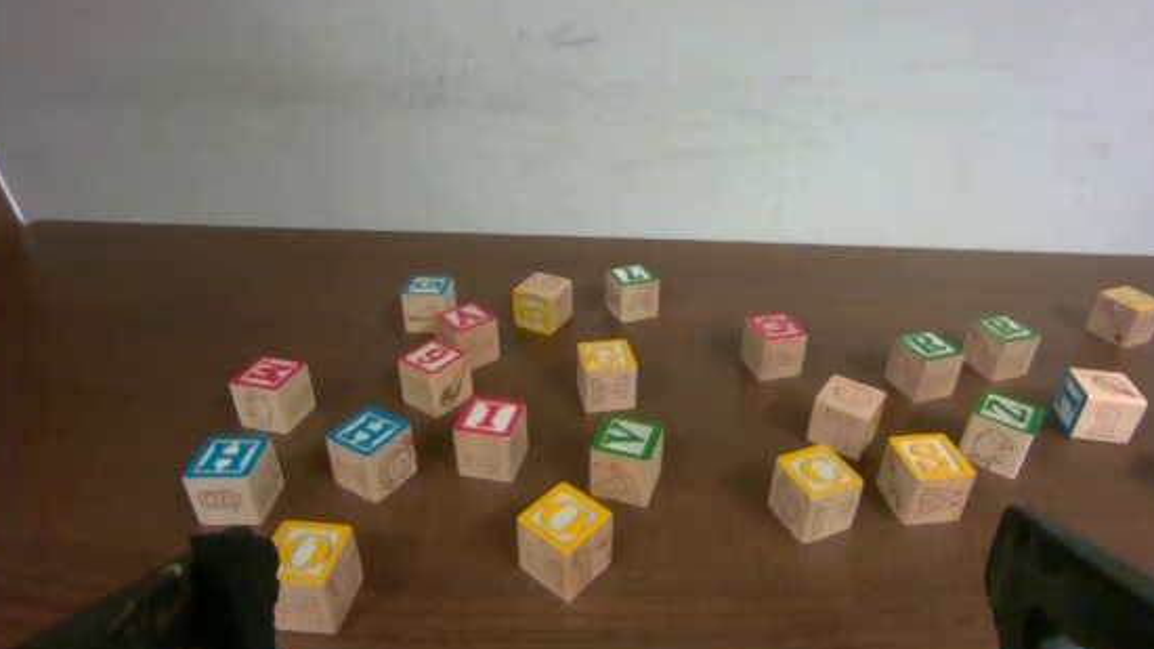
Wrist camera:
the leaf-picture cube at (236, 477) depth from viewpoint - 30.8 cm.
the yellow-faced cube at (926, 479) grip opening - 4.5 cm.
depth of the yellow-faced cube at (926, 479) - 32.0 cm.
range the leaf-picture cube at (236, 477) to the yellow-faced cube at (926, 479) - 31.9 cm.
